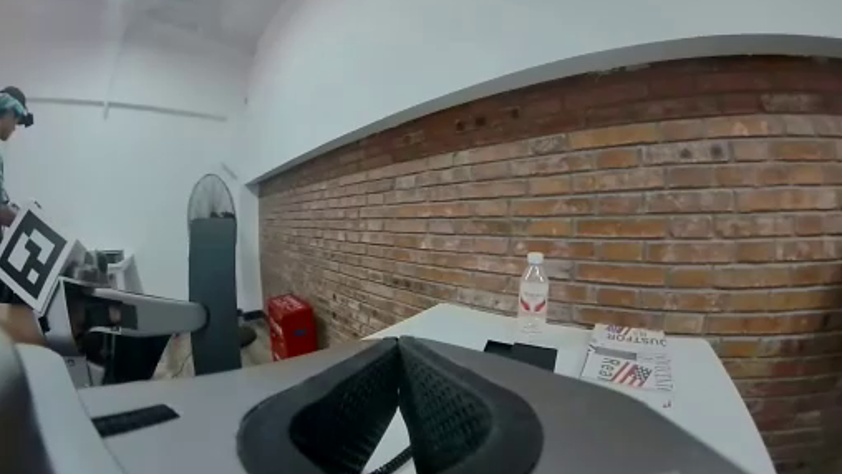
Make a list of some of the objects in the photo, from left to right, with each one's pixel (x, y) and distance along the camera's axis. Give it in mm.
- red box: [292, 327]; 1344 mm
- clear plastic bottle: [534, 282]; 481 mm

